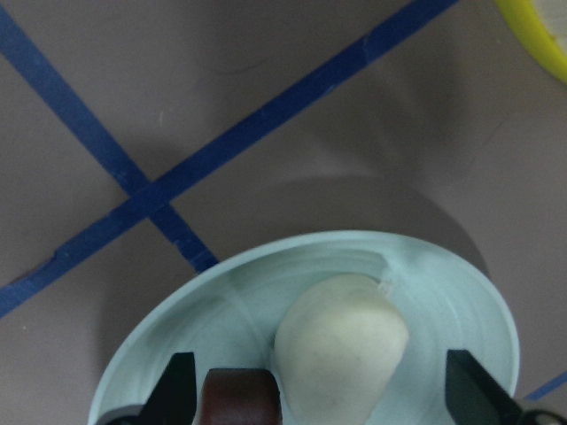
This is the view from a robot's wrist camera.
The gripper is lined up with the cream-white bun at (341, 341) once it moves 1 cm to the right and 1 cm up.
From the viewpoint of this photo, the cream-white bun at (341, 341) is 15 cm away.
